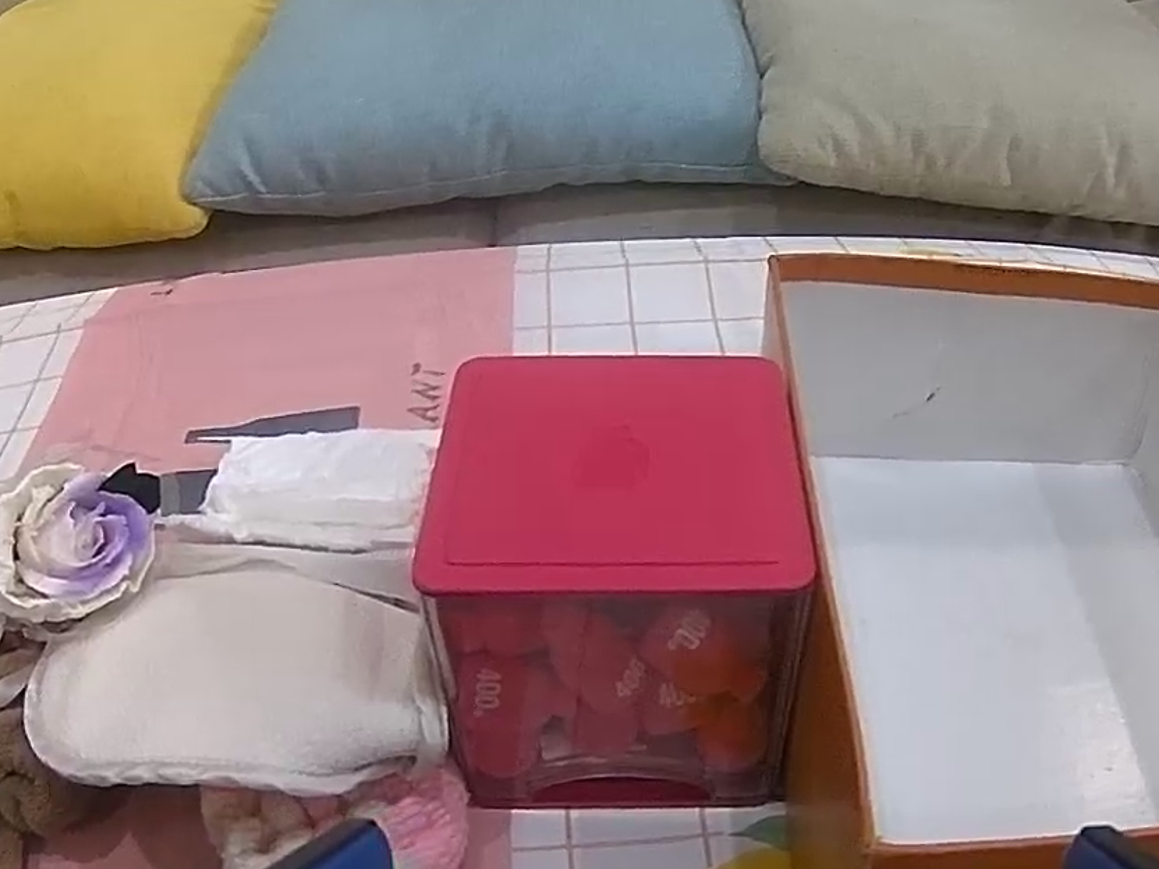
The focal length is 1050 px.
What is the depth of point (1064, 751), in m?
0.411
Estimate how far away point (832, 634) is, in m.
0.294
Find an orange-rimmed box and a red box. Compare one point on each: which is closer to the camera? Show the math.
Orange-rimmed box: pixel (1106, 592), depth ≈ 47.4 cm
Red box: pixel (619, 547), depth ≈ 31.0 cm
Compare the depths: 31.0 < 47.4
Closer: red box
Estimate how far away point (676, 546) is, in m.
0.313
